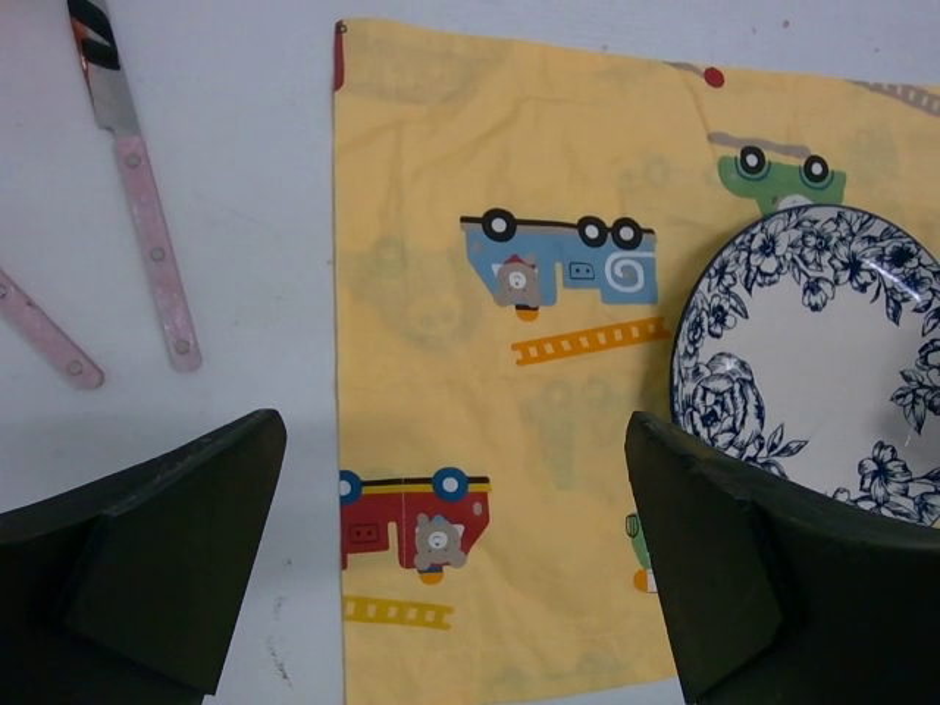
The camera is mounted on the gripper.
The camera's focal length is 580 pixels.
Approach-axis distance from fingertips to the pink-handled knife at (106, 80), please.

194 mm

In this image, is the yellow placemat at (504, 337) less than 400 mm from the tips of the fingers?

yes

